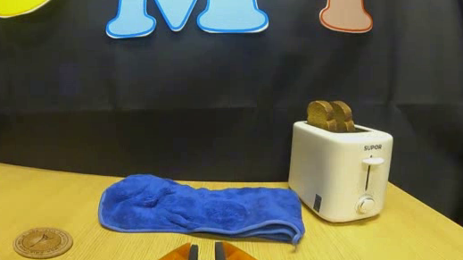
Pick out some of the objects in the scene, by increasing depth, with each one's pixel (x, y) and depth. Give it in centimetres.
1. round wooden coaster: [42, 243]; 33.0 cm
2. white toaster: [341, 177]; 40.0 cm
3. blue towel: [137, 203]; 46.5 cm

